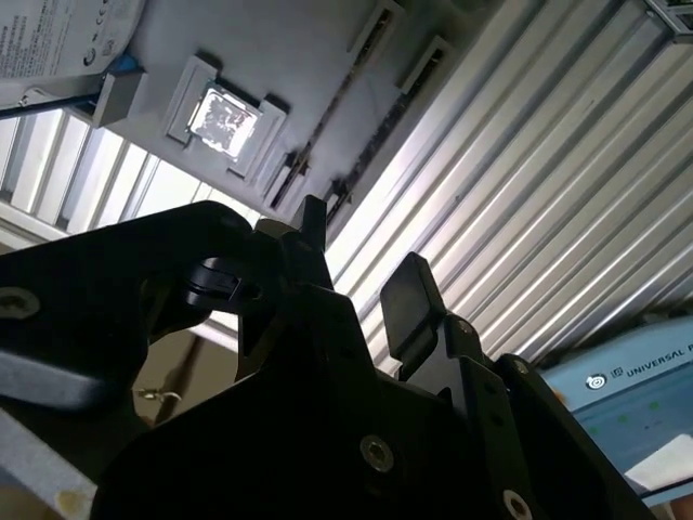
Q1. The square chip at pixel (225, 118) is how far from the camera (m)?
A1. Maybe 0.265 meters.

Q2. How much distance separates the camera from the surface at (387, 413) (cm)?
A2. Its depth is about 7.1 centimeters.

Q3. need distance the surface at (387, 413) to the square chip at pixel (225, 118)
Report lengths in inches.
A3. Looks like 9.4 inches.

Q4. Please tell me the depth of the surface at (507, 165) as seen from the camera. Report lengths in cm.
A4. It's about 30.1 centimeters away.

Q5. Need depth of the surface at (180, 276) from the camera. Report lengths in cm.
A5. 8.9 centimeters from the camera.

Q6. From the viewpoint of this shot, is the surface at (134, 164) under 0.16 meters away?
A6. no

